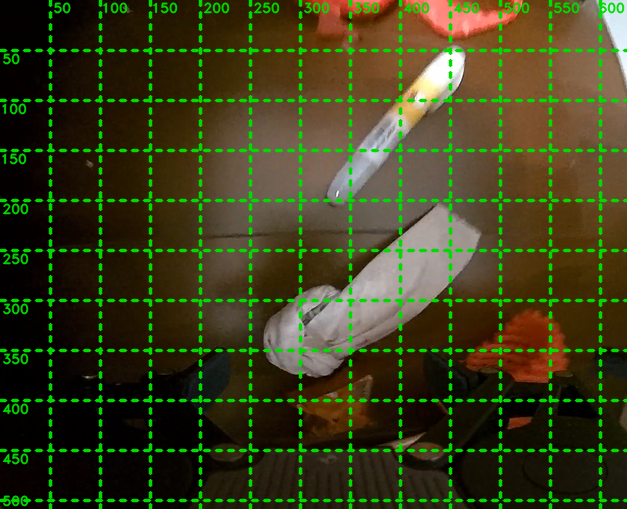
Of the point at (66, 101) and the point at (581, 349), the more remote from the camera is the point at (581, 349).
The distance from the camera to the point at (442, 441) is 6 centimeters.
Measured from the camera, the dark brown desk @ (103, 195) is 17 centimeters away.
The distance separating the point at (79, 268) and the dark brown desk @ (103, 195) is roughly 5 centimeters.
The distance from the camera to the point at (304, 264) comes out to 19 centimeters.
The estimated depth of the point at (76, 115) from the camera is 16 centimeters.
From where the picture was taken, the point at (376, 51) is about 17 centimeters away.
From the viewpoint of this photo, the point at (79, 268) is 18 centimeters away.
